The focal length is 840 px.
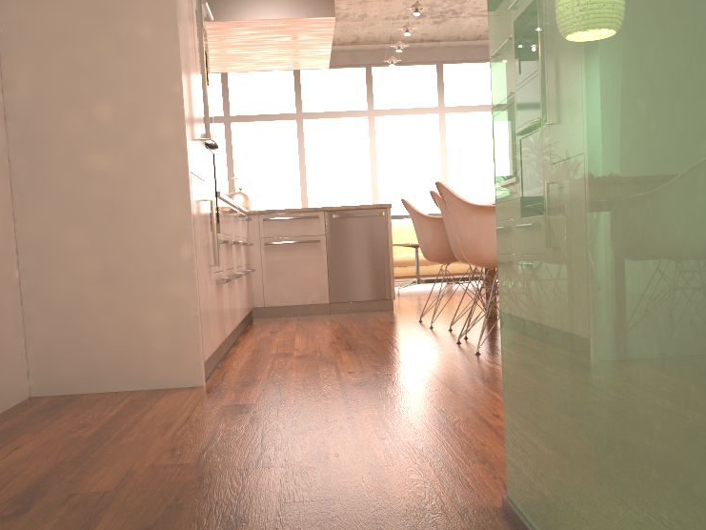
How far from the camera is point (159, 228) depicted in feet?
11.5

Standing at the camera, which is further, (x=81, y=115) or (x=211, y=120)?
(x=211, y=120)

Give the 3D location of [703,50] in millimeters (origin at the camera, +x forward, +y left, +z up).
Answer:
(795, -327, 200)

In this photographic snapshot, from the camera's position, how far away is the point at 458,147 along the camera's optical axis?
483 inches

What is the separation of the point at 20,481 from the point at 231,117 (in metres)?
10.3

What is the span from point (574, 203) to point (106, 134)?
8.84 ft

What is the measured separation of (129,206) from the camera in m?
3.51

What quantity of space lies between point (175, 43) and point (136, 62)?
0.58ft

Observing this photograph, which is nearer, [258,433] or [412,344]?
[258,433]

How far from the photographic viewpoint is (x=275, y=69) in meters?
9.77

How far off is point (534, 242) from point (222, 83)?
1114cm

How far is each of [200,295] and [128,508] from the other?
1.82m

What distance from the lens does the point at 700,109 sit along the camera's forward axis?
80 centimetres

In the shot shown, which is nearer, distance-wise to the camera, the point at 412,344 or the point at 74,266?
the point at 74,266

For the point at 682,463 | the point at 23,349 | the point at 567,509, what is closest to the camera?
the point at 682,463

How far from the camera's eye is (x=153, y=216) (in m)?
3.51

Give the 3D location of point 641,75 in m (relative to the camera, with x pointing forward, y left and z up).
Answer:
(0.94, -0.32, 0.21)

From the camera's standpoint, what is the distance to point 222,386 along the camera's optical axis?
3.50 metres

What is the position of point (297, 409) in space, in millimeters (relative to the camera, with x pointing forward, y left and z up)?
(2900, 193, -502)

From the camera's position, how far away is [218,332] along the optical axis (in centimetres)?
423

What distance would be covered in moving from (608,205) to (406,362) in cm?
290

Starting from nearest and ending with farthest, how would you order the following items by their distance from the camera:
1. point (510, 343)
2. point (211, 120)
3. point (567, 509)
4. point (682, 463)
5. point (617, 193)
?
point (682, 463)
point (617, 193)
point (567, 509)
point (510, 343)
point (211, 120)

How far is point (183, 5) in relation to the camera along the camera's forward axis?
3712mm
